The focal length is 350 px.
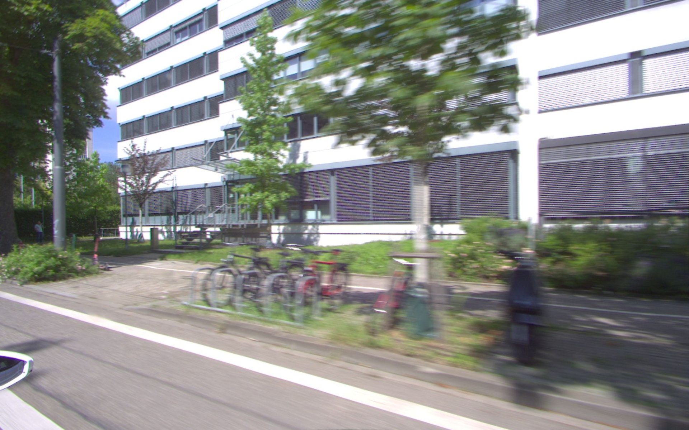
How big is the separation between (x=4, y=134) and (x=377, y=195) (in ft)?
44.4

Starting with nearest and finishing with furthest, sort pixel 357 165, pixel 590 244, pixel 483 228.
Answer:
pixel 590 244 → pixel 483 228 → pixel 357 165

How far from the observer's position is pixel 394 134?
16.6 ft

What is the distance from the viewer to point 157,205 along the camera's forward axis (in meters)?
28.9

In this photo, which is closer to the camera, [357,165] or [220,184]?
[357,165]

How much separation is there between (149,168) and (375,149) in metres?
24.1

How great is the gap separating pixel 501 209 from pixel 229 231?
15571 mm

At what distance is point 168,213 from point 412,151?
28.3 m

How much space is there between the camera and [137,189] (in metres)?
24.7

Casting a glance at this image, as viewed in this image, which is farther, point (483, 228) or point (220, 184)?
point (220, 184)

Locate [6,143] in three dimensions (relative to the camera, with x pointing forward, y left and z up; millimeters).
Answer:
(12382, 11873, 2635)

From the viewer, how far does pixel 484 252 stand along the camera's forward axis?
28.1 ft

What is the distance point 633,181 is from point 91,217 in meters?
41.5

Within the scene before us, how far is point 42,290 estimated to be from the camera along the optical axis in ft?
27.9

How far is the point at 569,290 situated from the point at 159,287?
914 centimetres

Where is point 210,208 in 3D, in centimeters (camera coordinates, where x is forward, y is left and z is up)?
(2110, 806, 75)

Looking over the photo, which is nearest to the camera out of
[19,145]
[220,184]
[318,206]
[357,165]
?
[19,145]

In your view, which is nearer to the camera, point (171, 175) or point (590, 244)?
point (590, 244)

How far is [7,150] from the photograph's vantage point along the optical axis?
12532 millimetres

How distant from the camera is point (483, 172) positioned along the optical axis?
45.9 ft

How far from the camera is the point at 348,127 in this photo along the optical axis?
14.2 feet

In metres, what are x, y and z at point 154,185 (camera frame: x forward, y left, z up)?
(24.86, 13.42, 2.44)

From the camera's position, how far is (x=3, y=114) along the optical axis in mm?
10927
